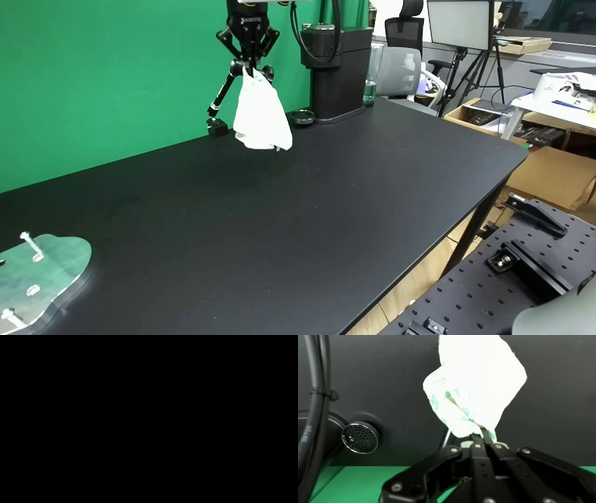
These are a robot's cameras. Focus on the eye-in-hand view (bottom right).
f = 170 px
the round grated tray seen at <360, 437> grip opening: 4 inches
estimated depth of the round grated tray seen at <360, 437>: 17 inches
